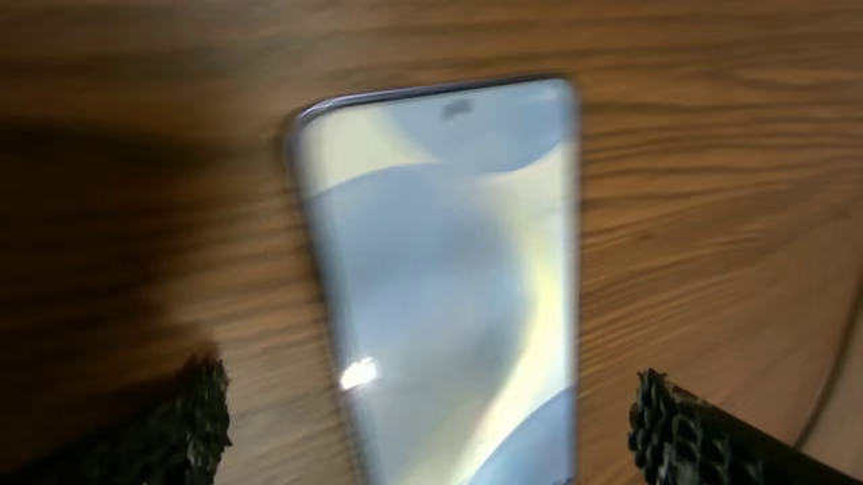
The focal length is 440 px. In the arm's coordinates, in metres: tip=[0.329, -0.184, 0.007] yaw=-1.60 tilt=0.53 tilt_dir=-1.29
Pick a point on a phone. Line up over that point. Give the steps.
Phone: at (436, 167)
Spot straight below the gripper: (390, 354)
Offset right in the image: about 0.013 m
Offset up in the image: about 0.046 m
Image right, in the arm's axes = (cos(yaw), sin(yaw)) = (cos(-1.60), sin(-1.60)) = (-0.029, -1.000)
Image up, in the arm's axes = (-sin(yaw), cos(yaw)) = (1.000, -0.029)
Move = offset right * image right + offset up * image up = 0.013 * (-0.029, -1.000) + 0.046 * (1.000, -0.029) = (0.046, -0.014) m
Target = tip + move = (0.329, -0.184) + (0.046, -0.014) = (0.375, -0.198) m
Distance to move = sqrt(0.046^2 + (-0.014)^2) = 0.048 m
Lined up before moving (within 0.02 m)? 0.048 >= 0.02, so no
